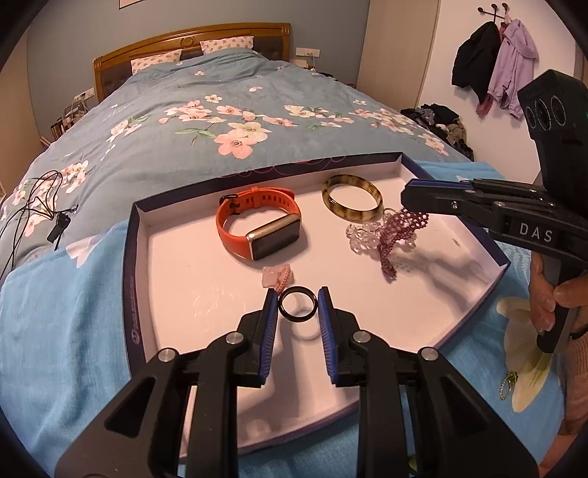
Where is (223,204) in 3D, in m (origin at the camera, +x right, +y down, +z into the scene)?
(-0.058, -0.026, 0.175)

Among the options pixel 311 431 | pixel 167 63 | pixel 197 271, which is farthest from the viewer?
pixel 167 63

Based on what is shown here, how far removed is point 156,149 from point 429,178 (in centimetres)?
43.9

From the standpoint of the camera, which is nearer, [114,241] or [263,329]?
[263,329]

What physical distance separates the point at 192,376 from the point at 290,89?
3.459 ft

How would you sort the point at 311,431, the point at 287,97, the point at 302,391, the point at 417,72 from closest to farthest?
the point at 311,431
the point at 302,391
the point at 287,97
the point at 417,72

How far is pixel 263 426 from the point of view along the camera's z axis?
0.299ft

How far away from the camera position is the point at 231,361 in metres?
0.066

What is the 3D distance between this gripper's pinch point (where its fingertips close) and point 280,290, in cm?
1.7

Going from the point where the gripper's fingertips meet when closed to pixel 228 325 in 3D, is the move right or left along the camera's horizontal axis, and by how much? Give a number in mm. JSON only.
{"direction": "left", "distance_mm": 42}

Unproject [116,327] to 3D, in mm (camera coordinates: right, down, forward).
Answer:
(-126, 63, 111)

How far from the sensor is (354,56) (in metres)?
1.813

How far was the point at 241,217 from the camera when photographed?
18.9 centimetres

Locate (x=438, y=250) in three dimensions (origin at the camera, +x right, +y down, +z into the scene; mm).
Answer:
(135, 13, 186)

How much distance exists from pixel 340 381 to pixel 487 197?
0.118 meters

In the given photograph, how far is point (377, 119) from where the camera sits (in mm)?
673

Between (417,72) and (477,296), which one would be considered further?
(417,72)

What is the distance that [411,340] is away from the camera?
130 mm

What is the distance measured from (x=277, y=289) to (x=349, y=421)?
0.097 metres

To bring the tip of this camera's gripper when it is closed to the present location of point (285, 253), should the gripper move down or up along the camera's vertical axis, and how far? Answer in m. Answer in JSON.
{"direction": "up", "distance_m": 0.023}

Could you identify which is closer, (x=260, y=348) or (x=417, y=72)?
(x=260, y=348)

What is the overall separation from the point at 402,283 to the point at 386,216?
73 millimetres

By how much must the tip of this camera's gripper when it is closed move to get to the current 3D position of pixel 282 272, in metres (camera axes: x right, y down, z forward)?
(-0.010, -0.010, 0.025)

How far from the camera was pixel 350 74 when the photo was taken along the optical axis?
1.987 m

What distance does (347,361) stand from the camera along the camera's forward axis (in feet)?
0.229

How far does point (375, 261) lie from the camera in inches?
6.75

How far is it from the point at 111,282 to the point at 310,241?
16.7 centimetres
